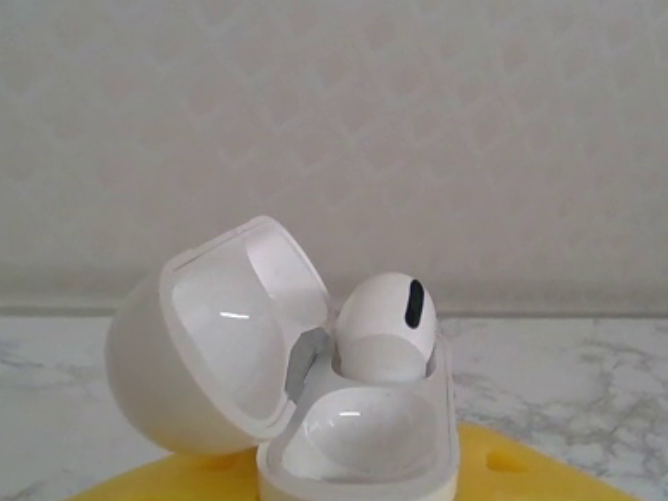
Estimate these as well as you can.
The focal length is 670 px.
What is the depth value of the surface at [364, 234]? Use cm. 63.7 centimeters.
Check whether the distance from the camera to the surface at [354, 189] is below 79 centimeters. Yes.
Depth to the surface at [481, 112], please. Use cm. 59.5 centimeters.
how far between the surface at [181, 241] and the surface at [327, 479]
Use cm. 53.1 centimeters.
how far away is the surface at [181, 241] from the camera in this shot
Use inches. 23.0 inches.
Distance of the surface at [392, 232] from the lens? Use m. 0.645 meters.
